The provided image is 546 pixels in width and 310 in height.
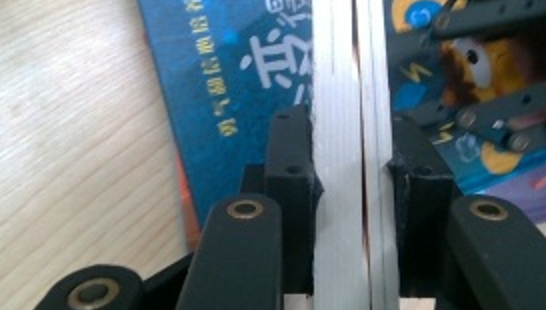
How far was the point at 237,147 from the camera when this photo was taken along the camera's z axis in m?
0.190

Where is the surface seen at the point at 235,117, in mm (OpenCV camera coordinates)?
(-16, -17, 191)

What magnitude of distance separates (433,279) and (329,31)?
0.189 feet

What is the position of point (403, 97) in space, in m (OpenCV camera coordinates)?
(0.067, -0.030, 0.220)

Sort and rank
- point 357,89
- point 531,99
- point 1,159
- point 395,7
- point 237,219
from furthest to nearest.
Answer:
point 395,7, point 1,159, point 531,99, point 357,89, point 237,219

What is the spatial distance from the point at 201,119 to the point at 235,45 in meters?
0.037

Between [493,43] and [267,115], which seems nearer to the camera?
[267,115]

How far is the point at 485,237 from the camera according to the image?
65 mm

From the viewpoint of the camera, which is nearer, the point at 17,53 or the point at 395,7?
the point at 17,53

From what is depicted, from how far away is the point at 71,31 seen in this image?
0.200m

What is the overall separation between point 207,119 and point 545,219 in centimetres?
21.3

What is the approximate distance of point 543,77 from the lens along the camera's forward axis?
248 mm

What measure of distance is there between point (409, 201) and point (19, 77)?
0.181m

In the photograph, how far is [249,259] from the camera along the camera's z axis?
0.063 metres

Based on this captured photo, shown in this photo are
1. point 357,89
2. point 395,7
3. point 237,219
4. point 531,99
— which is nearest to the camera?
point 237,219

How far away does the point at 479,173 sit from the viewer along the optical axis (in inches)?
9.16

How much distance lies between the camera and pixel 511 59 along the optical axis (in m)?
0.244

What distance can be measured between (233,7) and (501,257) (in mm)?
164

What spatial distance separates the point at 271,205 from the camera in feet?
0.251

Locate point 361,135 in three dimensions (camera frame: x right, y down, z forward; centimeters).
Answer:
(1.9, -0.4, 9.1)

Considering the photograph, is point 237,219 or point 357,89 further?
point 357,89

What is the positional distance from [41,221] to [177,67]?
0.088 metres

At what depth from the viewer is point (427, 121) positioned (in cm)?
18.0
